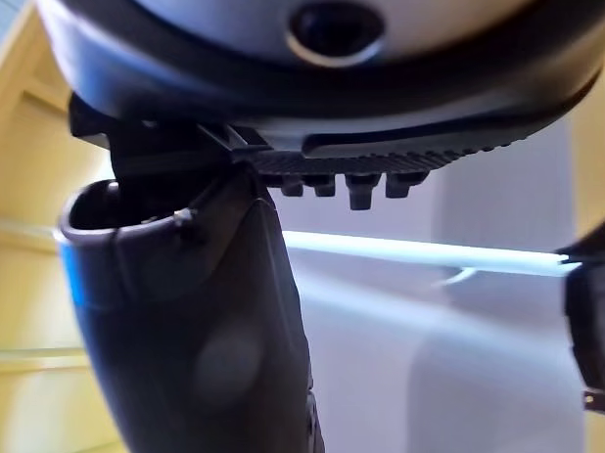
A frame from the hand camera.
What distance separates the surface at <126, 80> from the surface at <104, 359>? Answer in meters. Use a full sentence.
The distance from the surface at <126, 80> to the surface at <104, 359> is 0.052 m.
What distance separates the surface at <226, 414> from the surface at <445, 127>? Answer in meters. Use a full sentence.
The distance from the surface at <226, 414> to the surface at <445, 127> is 0.076 m.
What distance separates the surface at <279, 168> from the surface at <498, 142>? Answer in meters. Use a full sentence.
The distance from the surface at <279, 168> to the surface at <498, 142> is 0.055 m.
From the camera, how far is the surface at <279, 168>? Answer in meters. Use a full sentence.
The z-distance from the camera to the surface at <279, 168> is 0.084 m.
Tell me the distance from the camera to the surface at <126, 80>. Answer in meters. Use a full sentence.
From the viewpoint of this photo, the surface at <126, 80> is 0.052 m away.
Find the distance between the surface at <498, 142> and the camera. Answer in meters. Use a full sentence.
From the lens, the surface at <498, 142> is about 0.066 m away.
